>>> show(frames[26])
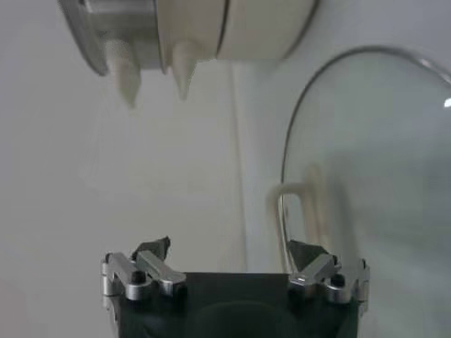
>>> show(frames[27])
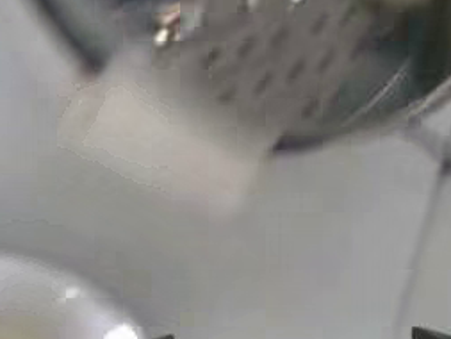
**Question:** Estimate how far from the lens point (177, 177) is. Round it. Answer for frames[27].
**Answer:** 33 cm

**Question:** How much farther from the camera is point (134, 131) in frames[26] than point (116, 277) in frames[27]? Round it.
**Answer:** 16 cm

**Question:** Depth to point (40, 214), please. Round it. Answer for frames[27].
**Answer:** 42 cm

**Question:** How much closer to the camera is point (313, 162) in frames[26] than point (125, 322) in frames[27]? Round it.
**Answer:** 13 cm

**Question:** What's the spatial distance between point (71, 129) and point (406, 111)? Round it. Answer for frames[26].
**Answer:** 57 cm

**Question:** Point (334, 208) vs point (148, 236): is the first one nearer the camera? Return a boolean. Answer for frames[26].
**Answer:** true

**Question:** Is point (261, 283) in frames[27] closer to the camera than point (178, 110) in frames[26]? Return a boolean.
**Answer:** true

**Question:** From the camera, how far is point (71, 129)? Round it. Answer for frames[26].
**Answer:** 58 cm

